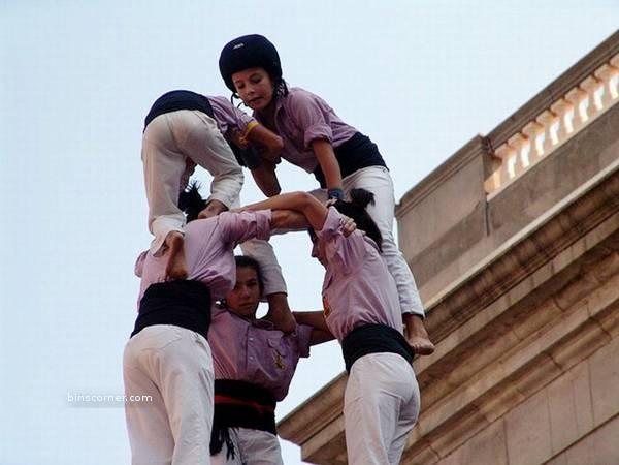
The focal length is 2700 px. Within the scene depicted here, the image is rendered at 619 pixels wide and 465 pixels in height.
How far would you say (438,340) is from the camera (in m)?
21.1

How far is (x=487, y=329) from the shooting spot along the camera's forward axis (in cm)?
2092

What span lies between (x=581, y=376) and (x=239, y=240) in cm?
562

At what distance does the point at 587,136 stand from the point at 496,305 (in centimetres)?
182

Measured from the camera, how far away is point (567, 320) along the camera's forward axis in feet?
67.5

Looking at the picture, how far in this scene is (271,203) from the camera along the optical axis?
15578 millimetres

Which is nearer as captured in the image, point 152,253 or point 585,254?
point 152,253

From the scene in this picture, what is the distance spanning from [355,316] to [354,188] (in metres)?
1.12

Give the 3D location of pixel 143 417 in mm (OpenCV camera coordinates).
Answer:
(-917, 1026, 14938)

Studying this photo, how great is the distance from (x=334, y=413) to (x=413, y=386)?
6.41 meters

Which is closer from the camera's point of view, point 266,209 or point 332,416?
point 266,209

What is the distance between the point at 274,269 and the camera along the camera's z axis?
16391mm

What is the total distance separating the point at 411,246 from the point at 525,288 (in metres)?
2.49

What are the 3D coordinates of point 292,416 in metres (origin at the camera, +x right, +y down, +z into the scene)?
(-0.14, 1.50, 22.03)

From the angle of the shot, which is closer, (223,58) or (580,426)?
(223,58)

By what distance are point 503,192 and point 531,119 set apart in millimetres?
692

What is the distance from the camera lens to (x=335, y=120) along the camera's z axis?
16594mm

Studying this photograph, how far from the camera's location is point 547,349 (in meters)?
20.6

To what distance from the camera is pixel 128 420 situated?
15.0 m

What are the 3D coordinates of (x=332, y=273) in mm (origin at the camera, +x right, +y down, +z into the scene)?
(135, 238, 15734)

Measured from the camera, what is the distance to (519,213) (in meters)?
22.0
